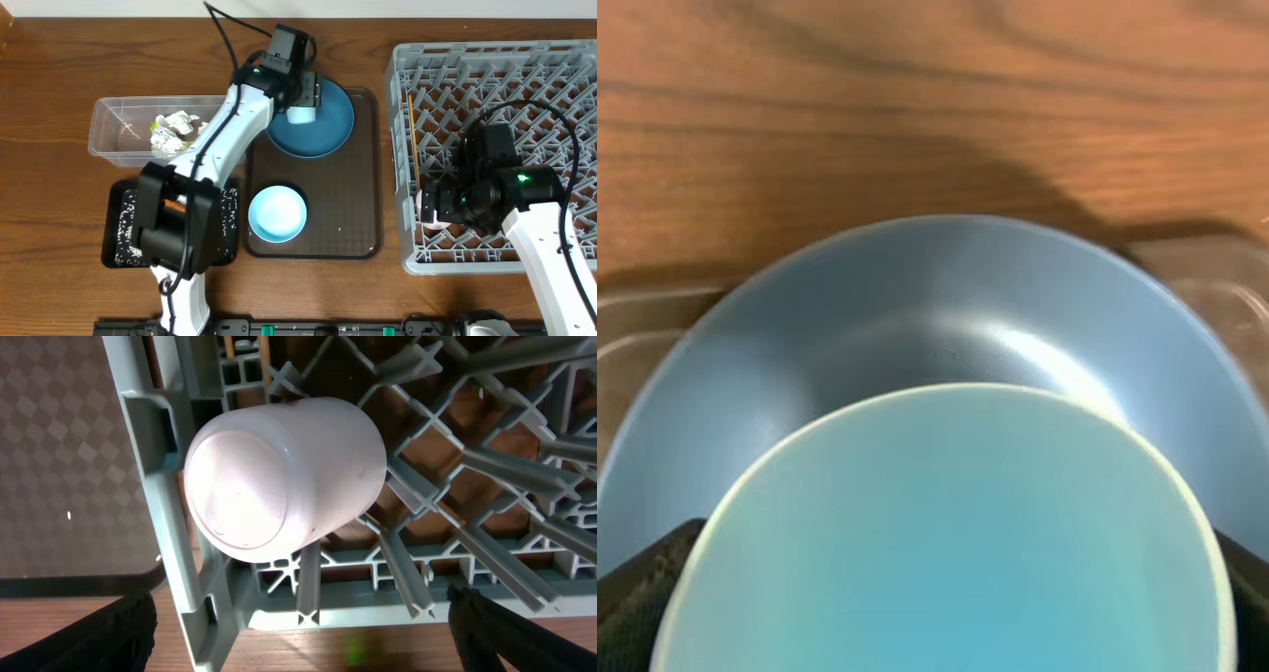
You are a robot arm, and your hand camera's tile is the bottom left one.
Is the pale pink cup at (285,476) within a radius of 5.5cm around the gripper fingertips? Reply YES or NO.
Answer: YES.
